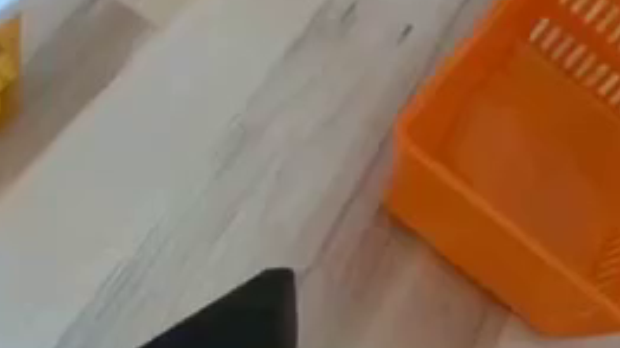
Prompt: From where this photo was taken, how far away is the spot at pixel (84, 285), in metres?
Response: Measured from the camera, the spot at pixel (84, 285) is 0.258 m away.

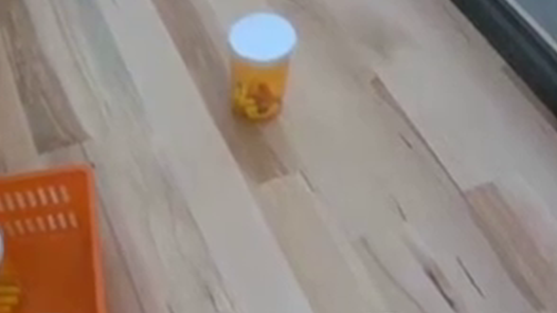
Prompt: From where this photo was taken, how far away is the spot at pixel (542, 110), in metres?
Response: Measured from the camera, the spot at pixel (542, 110) is 0.494 m away.

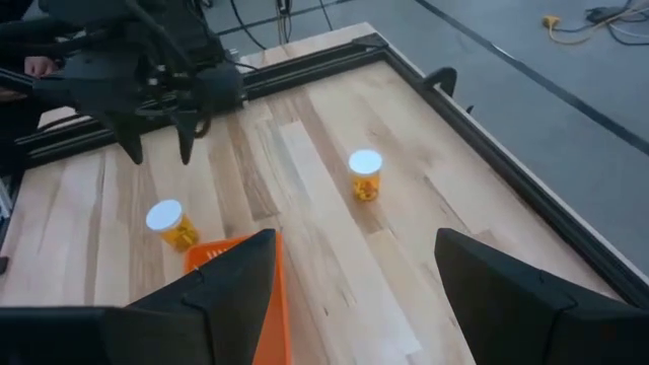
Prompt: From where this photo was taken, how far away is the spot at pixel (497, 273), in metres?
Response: Measured from the camera, the spot at pixel (497, 273) is 0.073 m away.

